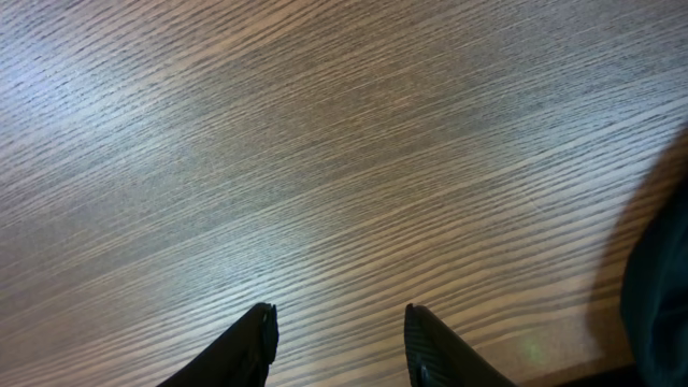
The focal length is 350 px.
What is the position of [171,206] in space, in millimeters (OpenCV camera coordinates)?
(-104, 9, 214)

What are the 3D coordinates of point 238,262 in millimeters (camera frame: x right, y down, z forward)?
(-69, 47, 234)

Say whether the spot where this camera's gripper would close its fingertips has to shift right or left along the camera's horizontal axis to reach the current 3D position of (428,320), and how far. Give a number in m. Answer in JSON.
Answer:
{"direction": "right", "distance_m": 0.020}

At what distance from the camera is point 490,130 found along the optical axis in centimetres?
20.0

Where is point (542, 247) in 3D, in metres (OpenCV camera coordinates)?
(0.138, 0.038, 0.237)

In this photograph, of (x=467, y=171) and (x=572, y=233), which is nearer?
(x=467, y=171)

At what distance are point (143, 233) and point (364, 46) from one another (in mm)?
177

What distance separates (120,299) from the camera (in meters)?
0.244

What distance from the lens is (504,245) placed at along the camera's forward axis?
0.235m

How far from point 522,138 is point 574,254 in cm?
10.2

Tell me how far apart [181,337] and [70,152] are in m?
0.151

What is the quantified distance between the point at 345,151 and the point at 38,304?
24.4 cm

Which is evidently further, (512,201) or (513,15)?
(512,201)

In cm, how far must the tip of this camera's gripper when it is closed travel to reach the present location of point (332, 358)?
20.8

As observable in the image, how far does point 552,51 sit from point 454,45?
5.3 cm

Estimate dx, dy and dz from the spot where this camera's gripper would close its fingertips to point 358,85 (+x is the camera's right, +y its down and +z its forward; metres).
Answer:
(0.010, -0.092, 0.092)

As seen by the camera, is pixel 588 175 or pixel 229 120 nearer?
pixel 229 120

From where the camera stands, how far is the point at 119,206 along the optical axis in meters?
0.213

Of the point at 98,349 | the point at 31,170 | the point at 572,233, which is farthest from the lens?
the point at 98,349

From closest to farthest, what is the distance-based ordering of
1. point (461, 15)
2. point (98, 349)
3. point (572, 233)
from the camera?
point (461, 15), point (572, 233), point (98, 349)

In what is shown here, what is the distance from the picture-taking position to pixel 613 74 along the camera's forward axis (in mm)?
188

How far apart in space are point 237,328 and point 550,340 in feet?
0.965

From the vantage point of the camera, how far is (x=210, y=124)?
193 millimetres

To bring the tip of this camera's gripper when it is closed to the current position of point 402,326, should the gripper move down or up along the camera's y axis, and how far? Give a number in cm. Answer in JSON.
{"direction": "down", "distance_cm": 6.7}

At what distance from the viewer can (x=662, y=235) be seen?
224mm

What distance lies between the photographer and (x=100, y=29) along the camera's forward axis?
6.71 inches

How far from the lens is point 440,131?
0.199m
